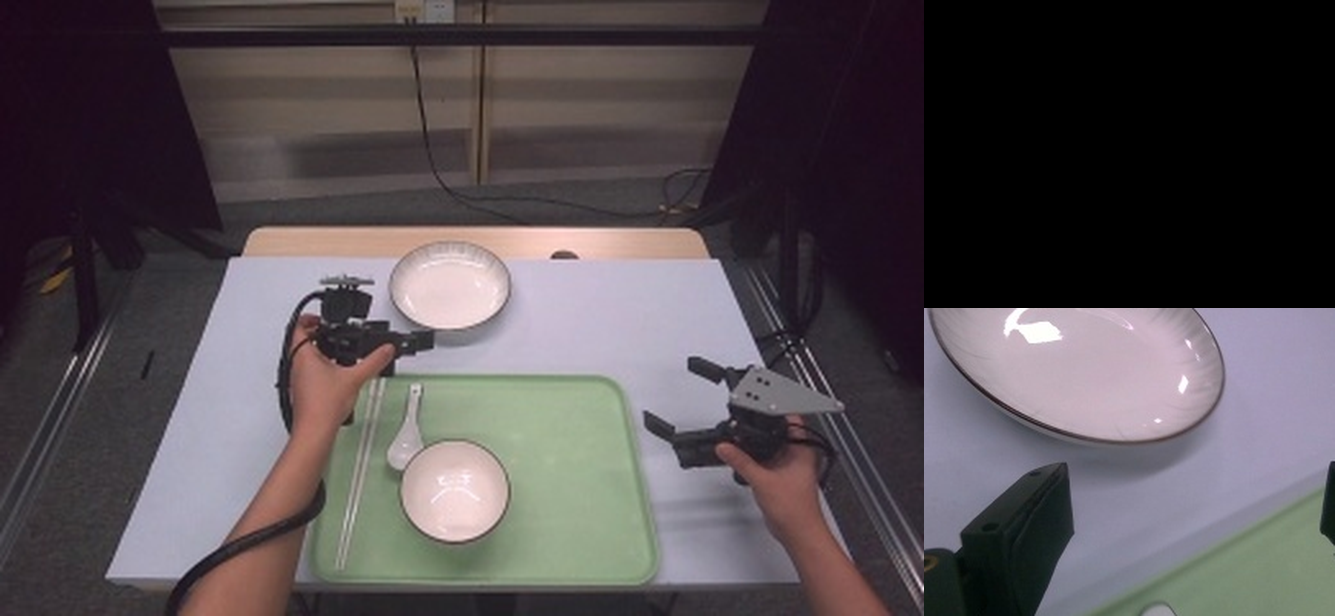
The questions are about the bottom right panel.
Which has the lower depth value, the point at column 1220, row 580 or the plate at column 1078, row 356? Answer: point at column 1220, row 580
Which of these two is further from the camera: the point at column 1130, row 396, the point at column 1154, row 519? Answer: point at column 1130, row 396
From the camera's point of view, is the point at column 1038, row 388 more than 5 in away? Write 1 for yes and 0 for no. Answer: 1
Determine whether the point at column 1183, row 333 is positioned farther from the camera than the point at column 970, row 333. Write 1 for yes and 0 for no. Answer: 1
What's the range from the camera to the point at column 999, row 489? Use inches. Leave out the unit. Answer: 7
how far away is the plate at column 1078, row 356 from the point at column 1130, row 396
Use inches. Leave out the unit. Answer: 2
